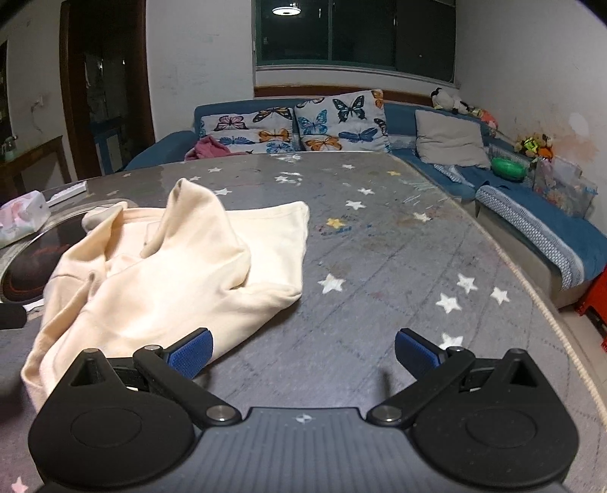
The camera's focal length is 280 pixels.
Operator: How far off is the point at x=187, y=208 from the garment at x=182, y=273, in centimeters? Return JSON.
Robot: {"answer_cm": 6.9}
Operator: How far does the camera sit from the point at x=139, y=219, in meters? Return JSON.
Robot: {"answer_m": 0.319}
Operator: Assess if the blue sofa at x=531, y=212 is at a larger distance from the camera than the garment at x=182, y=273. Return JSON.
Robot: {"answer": true}
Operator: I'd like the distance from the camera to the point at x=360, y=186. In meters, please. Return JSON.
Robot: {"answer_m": 0.416}
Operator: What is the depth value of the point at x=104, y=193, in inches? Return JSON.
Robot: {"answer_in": 17.4}
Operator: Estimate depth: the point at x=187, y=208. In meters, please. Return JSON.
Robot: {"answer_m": 0.248}
